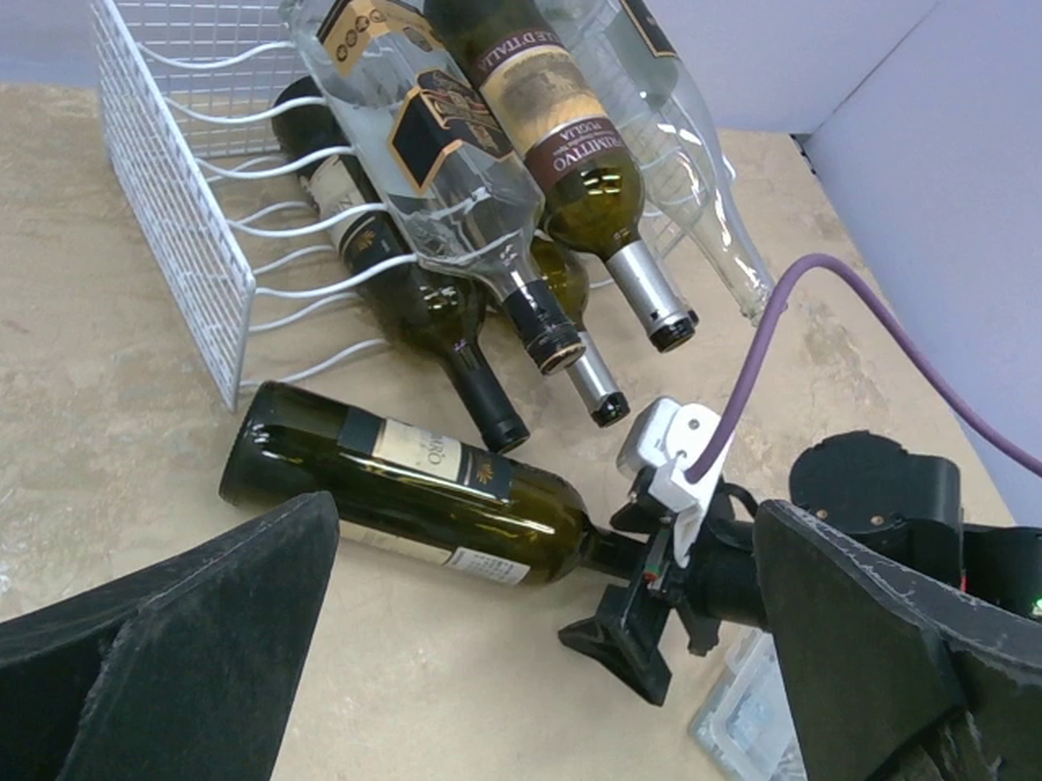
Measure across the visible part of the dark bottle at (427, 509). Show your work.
Real size ≈ 7.0 cm
Edges: (414, 555), (450, 438)
Size in the image = √((450 − 414)² + (555 − 438)²) = 122 px
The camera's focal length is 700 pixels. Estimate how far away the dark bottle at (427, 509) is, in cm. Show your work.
Distance from the camera = focal length × real size ÷ size in the image = 700 × 7.0 ÷ 122 = 40.2 cm
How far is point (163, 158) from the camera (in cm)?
35.8
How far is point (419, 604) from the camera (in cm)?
43.2
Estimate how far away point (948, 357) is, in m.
0.84
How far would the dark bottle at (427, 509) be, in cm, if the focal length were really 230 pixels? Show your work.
Distance from the camera = focal length × real size ÷ size in the image = 230 × 7.0 ÷ 122 = 13.2 cm
